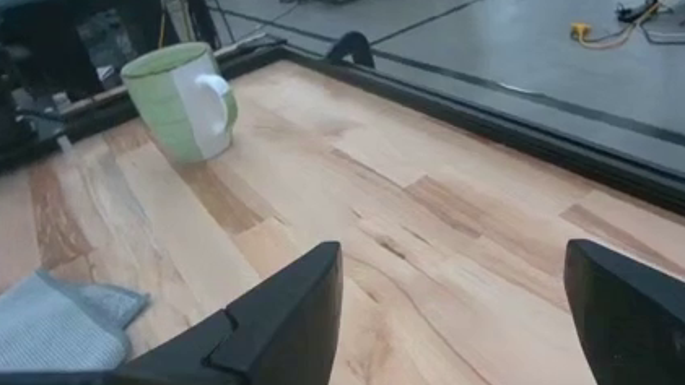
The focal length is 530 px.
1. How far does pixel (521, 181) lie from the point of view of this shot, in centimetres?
Its depth is about 39.6 cm.
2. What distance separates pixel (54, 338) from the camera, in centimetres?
The depth is 36.3 cm.
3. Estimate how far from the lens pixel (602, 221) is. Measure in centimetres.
Estimated at 33.6 cm.
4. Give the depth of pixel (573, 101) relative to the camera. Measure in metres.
It's roughly 2.241 m from the lens.
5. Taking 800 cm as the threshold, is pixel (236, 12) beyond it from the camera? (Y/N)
N
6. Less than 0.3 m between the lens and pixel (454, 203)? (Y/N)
N
